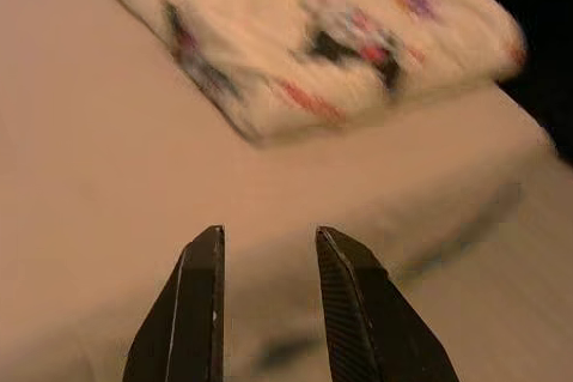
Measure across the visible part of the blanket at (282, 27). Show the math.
Physical size: about 71.6 cm
Opposite edges: (150, 29), (517, 24)
Size in the image = sqrt((517 - 150)^2 + (29 - 24)^2) = 367 px
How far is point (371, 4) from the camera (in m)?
0.902
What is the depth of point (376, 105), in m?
0.800
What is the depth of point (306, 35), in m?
0.811
